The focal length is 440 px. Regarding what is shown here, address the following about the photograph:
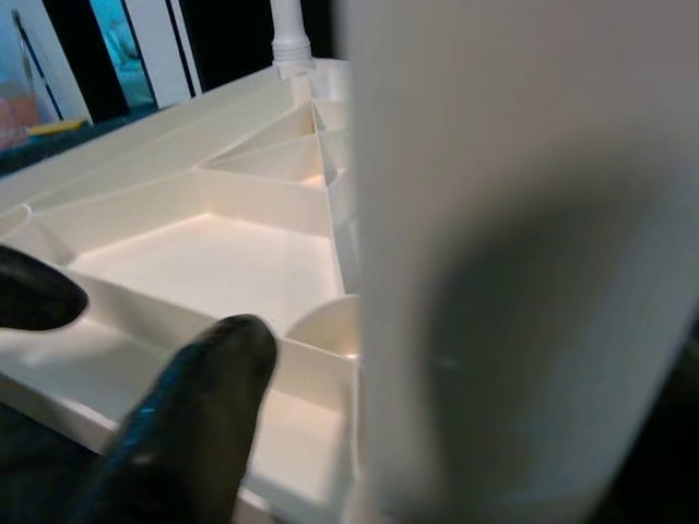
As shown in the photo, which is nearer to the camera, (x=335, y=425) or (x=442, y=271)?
(x=442, y=271)

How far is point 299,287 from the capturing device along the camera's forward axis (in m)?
0.204

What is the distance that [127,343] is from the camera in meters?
0.180

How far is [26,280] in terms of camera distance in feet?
0.371

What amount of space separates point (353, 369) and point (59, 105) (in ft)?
3.589

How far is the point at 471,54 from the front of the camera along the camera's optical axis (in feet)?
0.179

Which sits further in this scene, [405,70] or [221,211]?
[221,211]

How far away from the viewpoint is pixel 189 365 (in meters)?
0.073

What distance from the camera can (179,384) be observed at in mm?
68

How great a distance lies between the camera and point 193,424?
0.064 metres

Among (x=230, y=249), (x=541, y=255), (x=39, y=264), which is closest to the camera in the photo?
(x=541, y=255)

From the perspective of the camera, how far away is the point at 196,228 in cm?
25.4

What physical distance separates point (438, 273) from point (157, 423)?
0.147 feet

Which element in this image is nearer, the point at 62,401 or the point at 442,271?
the point at 442,271

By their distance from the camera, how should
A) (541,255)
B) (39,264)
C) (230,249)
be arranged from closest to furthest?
(541,255)
(39,264)
(230,249)

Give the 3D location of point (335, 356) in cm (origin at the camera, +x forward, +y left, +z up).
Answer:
(13.5, 0.5, -3.1)

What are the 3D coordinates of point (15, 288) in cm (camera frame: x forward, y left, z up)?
(11.3, 8.7, -0.8)

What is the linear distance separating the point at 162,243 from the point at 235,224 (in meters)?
0.041

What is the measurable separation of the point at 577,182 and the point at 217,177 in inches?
9.39

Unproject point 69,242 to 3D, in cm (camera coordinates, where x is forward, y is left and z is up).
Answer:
(23.2, 15.0, 0.8)

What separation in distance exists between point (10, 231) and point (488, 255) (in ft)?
0.802

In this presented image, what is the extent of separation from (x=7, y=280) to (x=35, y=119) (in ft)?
3.550

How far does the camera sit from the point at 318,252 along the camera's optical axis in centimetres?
22.9
